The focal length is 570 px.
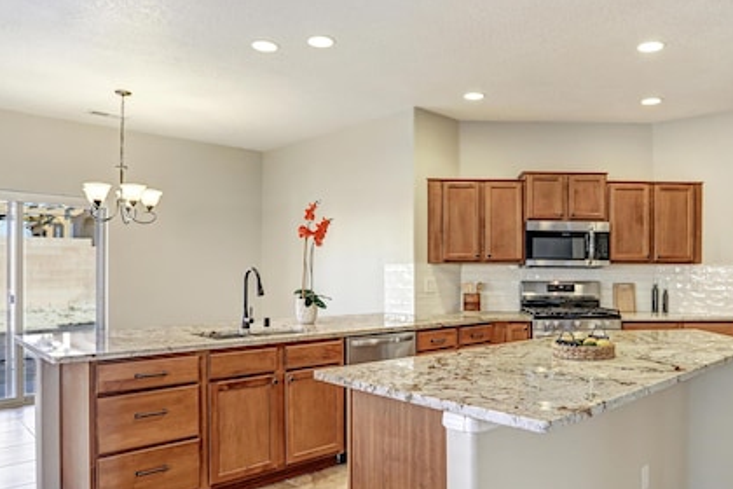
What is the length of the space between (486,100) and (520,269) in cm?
166

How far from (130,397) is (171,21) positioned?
2089 millimetres

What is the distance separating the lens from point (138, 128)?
6.17 metres

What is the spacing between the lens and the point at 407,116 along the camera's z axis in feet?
16.8

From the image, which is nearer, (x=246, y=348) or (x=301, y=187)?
(x=246, y=348)

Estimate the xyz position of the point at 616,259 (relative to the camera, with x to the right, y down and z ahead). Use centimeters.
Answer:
(228, 13, 494)

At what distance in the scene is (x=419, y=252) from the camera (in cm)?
507

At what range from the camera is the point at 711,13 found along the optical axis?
2.99m

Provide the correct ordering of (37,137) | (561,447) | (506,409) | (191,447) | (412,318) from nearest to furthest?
(506,409)
(561,447)
(191,447)
(412,318)
(37,137)

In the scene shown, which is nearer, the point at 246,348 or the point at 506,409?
the point at 506,409

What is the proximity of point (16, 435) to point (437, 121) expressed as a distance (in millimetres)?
4294

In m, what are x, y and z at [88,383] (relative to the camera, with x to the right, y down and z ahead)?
(-1.32, 0.67, 2.93)

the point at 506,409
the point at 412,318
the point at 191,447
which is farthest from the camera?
the point at 412,318

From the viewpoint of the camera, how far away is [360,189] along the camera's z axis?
223 inches

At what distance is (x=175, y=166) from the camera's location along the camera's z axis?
6.56 m

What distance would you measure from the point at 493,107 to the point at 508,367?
324cm

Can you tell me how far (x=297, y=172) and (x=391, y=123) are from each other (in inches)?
64.6

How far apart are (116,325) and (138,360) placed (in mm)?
3373

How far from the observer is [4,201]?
5.77 m

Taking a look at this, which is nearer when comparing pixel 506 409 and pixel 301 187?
pixel 506 409

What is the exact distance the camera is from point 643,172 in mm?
5336

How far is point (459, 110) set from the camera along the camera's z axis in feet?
16.8

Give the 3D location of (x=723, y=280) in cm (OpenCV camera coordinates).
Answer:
(321, 32, 476)
